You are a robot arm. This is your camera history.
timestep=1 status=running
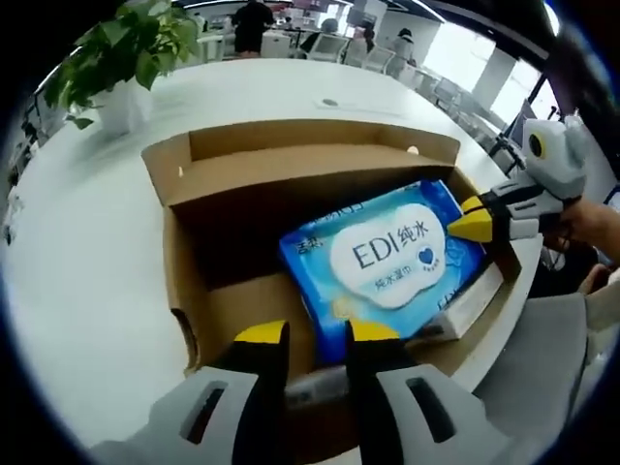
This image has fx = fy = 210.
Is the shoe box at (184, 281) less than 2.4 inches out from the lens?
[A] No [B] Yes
A
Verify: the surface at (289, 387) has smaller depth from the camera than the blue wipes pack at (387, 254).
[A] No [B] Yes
B
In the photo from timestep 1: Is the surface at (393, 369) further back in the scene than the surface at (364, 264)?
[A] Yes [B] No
B
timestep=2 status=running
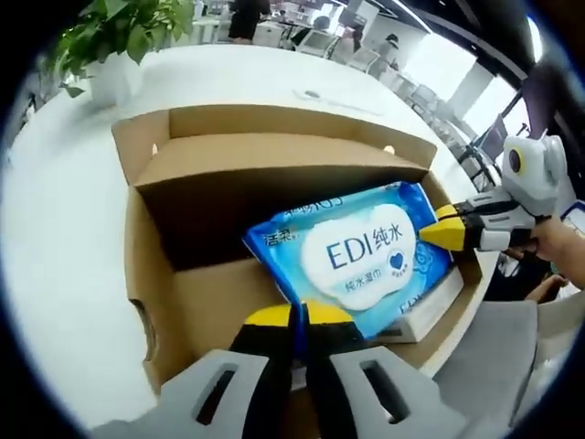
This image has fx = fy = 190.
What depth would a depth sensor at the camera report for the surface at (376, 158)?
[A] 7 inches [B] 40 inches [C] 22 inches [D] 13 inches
A
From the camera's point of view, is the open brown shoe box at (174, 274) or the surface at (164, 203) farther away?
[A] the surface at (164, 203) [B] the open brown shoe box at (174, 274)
B
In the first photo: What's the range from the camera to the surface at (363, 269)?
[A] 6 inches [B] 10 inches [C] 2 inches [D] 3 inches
A
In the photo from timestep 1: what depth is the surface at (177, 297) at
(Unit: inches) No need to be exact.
3 inches
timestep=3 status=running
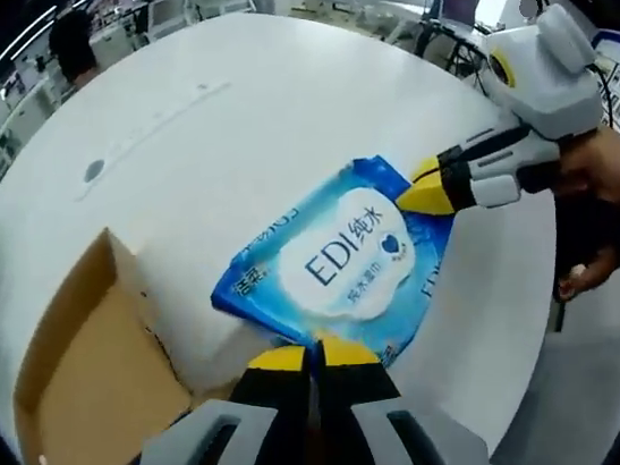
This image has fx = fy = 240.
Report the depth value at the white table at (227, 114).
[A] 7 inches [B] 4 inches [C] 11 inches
C
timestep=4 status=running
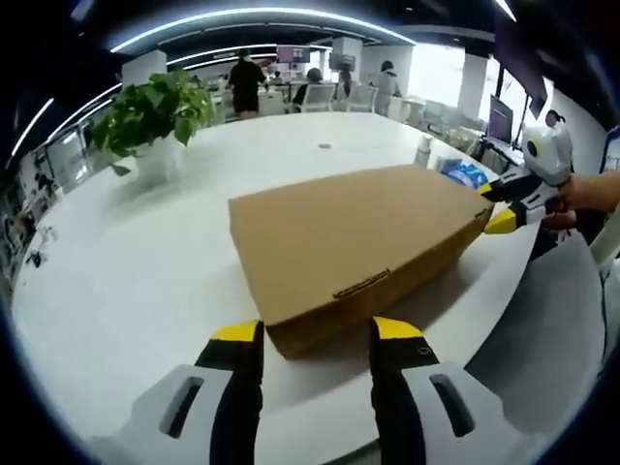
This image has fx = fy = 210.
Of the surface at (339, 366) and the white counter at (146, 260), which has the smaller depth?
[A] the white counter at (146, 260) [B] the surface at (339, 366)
B
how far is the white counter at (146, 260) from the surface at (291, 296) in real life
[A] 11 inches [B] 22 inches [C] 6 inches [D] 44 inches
A
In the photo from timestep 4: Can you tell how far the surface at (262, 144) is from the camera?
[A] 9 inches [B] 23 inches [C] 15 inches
B
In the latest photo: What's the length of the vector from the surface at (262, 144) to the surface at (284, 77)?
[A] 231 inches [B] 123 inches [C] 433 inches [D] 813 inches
B
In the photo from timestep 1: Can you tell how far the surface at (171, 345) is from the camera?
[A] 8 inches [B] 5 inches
B
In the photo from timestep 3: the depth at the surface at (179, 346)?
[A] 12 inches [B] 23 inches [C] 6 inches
C
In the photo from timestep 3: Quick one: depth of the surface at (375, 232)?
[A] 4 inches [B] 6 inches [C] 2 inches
B
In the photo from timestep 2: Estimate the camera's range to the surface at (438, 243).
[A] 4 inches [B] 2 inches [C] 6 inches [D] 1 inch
C
